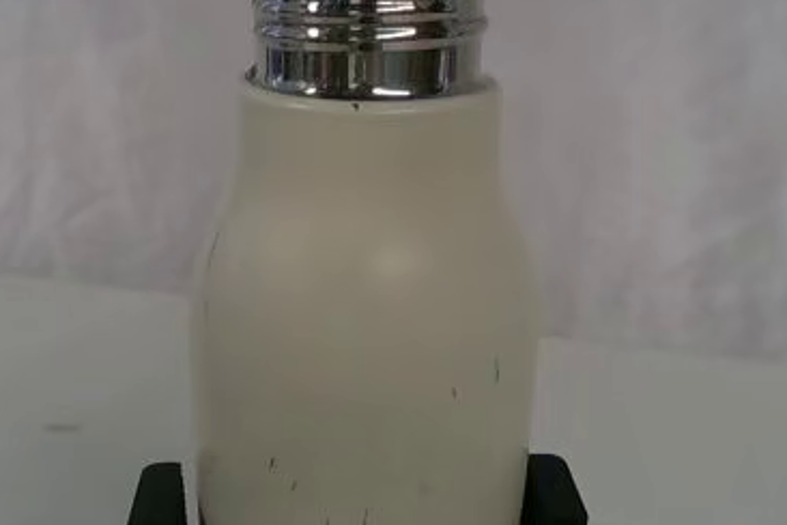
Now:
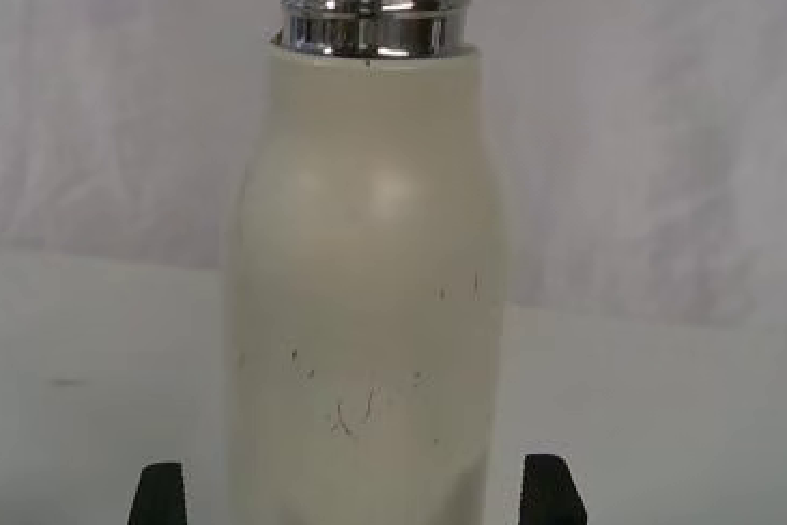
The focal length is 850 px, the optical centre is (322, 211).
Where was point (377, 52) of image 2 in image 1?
[371, 92]
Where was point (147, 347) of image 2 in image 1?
[150, 387]
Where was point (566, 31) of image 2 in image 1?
[599, 42]
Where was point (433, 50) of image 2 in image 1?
[440, 87]
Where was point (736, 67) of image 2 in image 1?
[785, 80]
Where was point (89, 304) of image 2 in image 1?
[92, 338]
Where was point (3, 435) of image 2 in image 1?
out of view
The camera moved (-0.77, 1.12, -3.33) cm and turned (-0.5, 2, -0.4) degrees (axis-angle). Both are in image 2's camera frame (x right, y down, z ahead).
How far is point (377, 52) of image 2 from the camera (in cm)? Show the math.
Match in image 1: (371, 92)
Lens distortion: small
Corrected for the turn = (371, 92) rotated by (0.5, -2, 0.4) degrees = (342, 85)
Disparity in x = 342 - 377 = -35 px
Pixels from centre = 342 - 322 = 20 px
Depth = (focal length × move right - pixels from centre × move ahead) / disparity = (850 × (-0.77) - 20 × (-3.33)) / (-35) = (-654.5 - (-66.6)) / (-35) = -587.9 / (-35) = 16.8 cm
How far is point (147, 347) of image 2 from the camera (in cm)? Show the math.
Match in image 1: (150, 387)
Lens distortion: small
Corrected for the turn = (150, 387) rotated by (0.5, -2, 0.4) degrees = (118, 379)
Disparity in y = 379 - 347 = 32 px
Pixels from centre = 379 - 211 = 168 px
Depth = (focal length × move down - pixels from centre × move ahead) / disparity = (850 × 1.12 - 168 × (-3.33)) / 32 = (952 - (-559.44)) / 32 = 1511.44 / 32 = 47.2 cm
